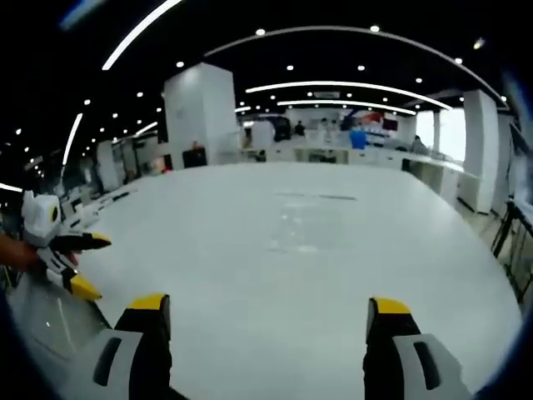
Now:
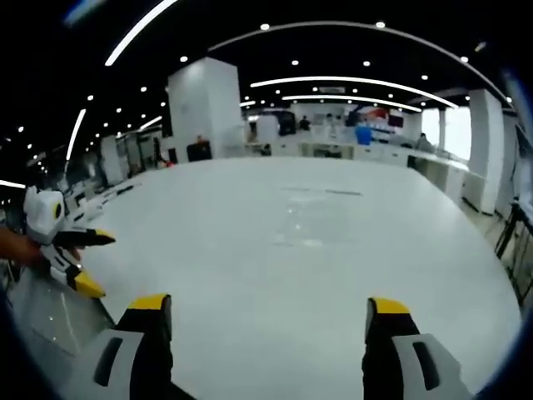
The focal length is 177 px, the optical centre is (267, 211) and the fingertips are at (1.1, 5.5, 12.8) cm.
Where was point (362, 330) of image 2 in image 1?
[363, 331]
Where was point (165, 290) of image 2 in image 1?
[163, 290]
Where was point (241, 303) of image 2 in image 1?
[237, 308]
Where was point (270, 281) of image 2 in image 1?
[265, 286]
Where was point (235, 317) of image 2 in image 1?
[231, 322]
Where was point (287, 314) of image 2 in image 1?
[283, 319]
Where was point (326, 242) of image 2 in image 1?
[320, 247]
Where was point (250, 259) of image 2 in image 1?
[245, 265]
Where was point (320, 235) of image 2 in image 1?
[315, 240]
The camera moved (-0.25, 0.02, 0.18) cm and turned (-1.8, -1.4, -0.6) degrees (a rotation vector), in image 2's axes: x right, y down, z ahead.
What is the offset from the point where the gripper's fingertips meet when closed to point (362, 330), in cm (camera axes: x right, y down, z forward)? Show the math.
In image 1: (363, 331)
Lens distortion: too large to triangulate
Estimated depth ≈ 15.2 cm
Right of the camera ≈ 11.4 cm
Down from the camera ≈ 14.1 cm
Offset = (right, down, depth) - fingertips = (11.4, 14.1, 15.2) - (1.1, 5.5, 12.8) = (10.3, 8.6, 2.4) cm
Between the fingers? no
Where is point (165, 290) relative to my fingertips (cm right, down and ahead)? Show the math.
In image 1: (163, 290)
Lens distortion: too large to triangulate
Estimated depth ≈ 22.8 cm
Right of the camera ≈ -16.3 cm
Down from the camera ≈ 12.5 cm
Offset = (right, down, depth) - fingertips = (-16.3, 12.5, 22.8) - (1.1, 5.5, 12.8) = (-17.4, 7.0, 10.0) cm
Between the fingers? no
